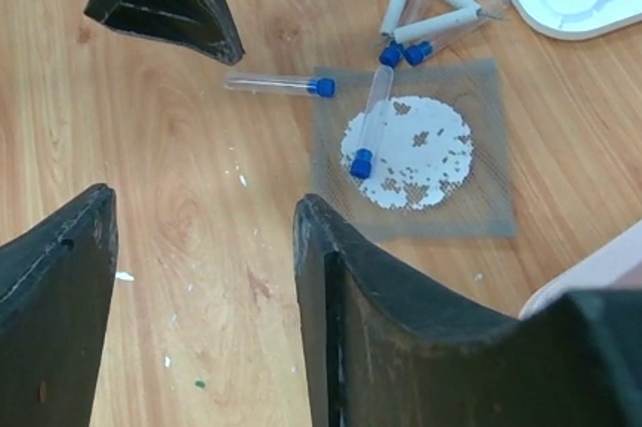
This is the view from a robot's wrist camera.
- Which side of the blue cap at (363,160) is its near side to the gripper, right or left, as the camera sees it?
Options: left | right
- left
- Does a rightward nudge carry the white disc away from the centre or toward the centre of the image?
Options: toward the centre | away from the centre
- away from the centre
